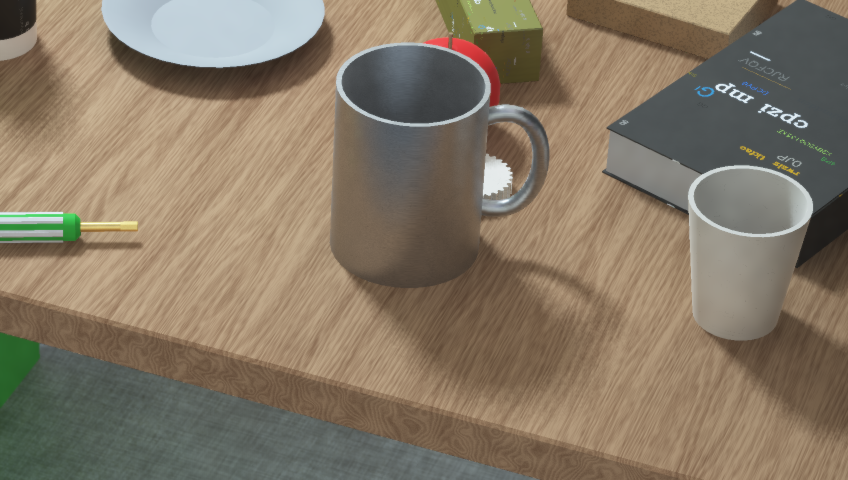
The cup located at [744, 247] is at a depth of 1.66 meters.
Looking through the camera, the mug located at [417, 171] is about 1.69 meters away.
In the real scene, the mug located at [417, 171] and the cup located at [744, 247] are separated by 0.18 meters, point to point.
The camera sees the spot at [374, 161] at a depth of 1.69 meters.
